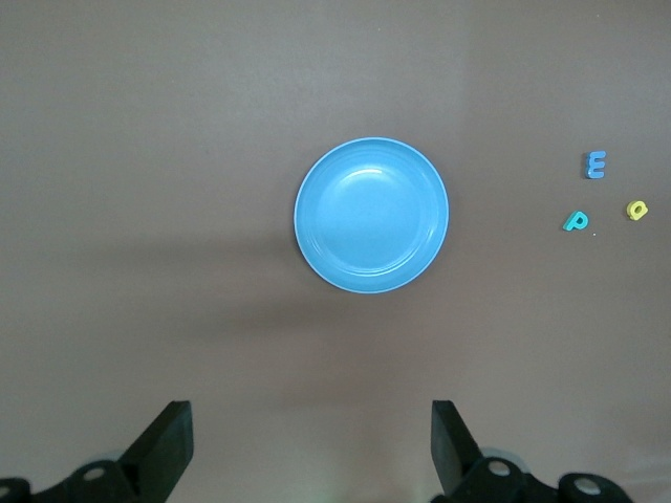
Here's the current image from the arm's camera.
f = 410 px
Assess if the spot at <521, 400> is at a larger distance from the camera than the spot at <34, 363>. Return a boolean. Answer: true
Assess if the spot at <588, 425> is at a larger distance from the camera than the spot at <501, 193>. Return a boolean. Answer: true
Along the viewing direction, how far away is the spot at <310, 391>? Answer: 584 mm
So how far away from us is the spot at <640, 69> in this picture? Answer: 539 mm
